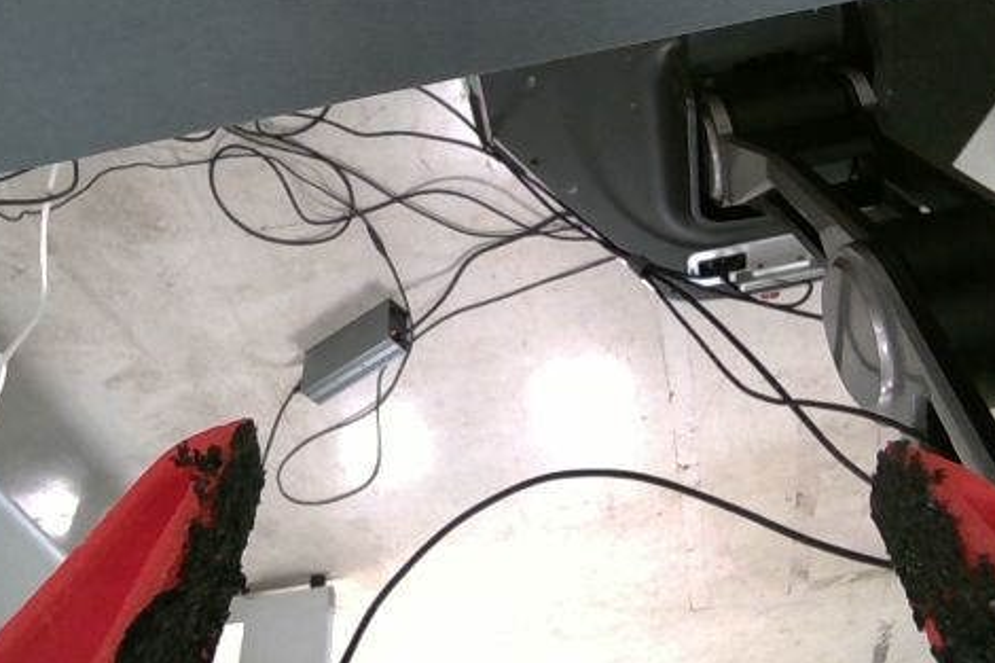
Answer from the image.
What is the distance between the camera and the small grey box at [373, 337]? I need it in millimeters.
Roughly 1511 mm
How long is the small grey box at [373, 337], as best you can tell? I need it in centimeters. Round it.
Roughly 23 cm
